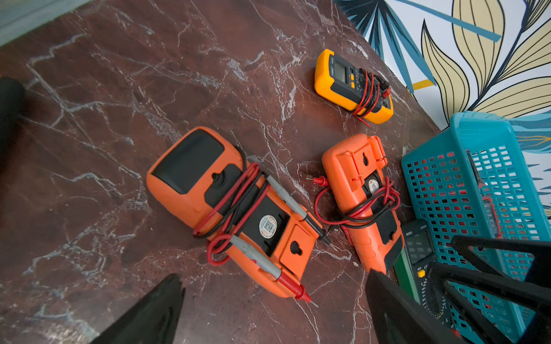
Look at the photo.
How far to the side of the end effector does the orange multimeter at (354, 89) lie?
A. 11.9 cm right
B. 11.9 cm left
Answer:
A
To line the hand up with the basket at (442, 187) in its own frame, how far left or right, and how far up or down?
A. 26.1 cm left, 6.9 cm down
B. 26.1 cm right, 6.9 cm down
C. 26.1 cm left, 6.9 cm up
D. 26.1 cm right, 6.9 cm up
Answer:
B
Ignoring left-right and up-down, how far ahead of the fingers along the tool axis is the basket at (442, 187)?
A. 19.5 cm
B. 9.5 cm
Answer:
A
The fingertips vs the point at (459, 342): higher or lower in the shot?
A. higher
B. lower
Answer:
A
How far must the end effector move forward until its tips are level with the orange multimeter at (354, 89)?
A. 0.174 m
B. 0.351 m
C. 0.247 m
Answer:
C
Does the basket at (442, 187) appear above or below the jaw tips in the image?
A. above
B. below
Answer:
A
